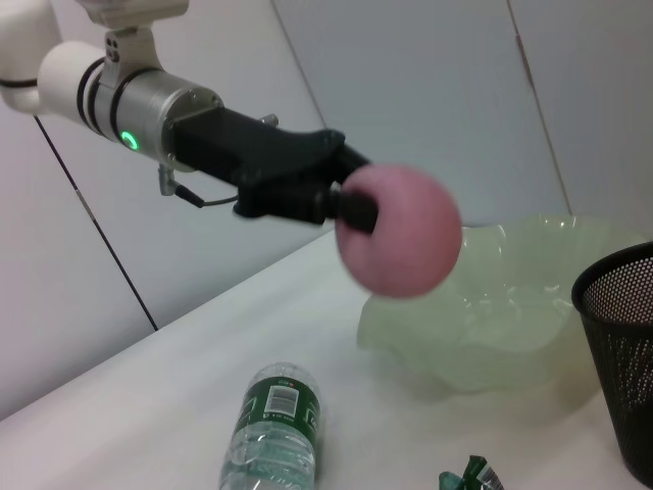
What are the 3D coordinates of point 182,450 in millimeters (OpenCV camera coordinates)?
(-130, 176, 536)

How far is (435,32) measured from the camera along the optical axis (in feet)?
2.06

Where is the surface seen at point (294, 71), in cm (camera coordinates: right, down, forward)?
(-5.7, -25.5, 90.5)

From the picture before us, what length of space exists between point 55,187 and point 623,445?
0.74 meters

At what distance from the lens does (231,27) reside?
0.86 meters

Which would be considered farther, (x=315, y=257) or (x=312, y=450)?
(x=315, y=257)

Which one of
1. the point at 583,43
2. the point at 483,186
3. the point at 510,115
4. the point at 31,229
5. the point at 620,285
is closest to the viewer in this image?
the point at 620,285

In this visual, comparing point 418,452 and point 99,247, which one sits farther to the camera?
point 99,247

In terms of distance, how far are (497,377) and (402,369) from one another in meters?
0.11

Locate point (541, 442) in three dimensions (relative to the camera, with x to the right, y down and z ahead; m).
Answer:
(0.127, 0.119, 0.379)

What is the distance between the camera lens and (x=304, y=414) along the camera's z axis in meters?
0.43

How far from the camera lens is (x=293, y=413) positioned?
0.42 m

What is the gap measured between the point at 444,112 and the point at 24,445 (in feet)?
1.91

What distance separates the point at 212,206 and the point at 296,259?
144 mm

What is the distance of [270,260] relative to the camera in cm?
95.0

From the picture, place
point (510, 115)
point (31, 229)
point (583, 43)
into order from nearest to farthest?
1. point (583, 43)
2. point (510, 115)
3. point (31, 229)

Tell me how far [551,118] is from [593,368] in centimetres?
24.1

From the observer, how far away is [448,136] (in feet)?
2.29

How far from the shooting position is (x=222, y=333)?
74.8 cm

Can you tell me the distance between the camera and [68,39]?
77.0 centimetres

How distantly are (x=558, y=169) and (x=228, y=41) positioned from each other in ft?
1.63

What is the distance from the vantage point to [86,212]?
0.84 m

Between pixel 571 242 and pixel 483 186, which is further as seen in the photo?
pixel 483 186
